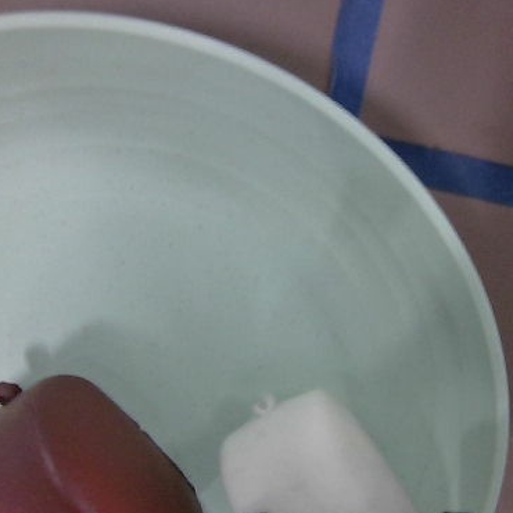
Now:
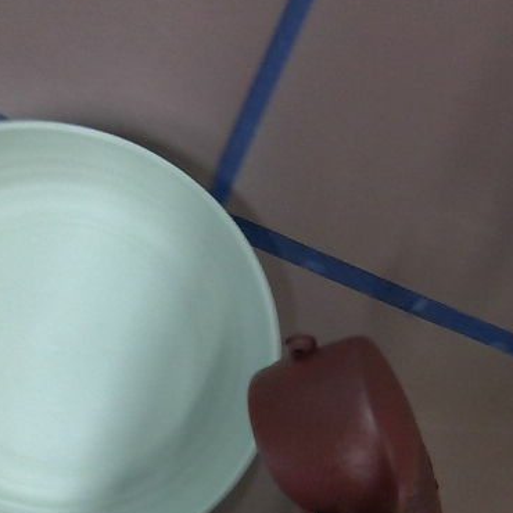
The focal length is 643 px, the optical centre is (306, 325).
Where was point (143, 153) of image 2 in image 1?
[148, 23]
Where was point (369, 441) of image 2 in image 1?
moved
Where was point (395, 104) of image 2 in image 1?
out of view
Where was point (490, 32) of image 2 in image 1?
out of view
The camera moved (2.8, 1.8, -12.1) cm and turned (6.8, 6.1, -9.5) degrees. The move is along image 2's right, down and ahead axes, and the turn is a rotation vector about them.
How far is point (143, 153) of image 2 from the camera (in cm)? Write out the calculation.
Match in image 1: (148, 23)
Lens distortion: small
With the camera's turn undone = (148, 23) rotated by (-6.8, -6.1, 9.5) degrees = (129, 78)
Parallax in y = 78 - 153 = -75 px
Pixels from centre = 78 - 325 = -247 px
Depth = (focal length * move down - pixels from centre * move ahead) / parallax = (643 * 1.8 - (-247) * (-12.1)) / (-75) = (1157.4 - 2988.7) / (-75) = -1831.3 / (-75) = 24.4 cm
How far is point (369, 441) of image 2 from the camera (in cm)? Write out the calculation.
Match in image 1: it moved, so can't triangulate
Estimated depth: about 14.1 cm
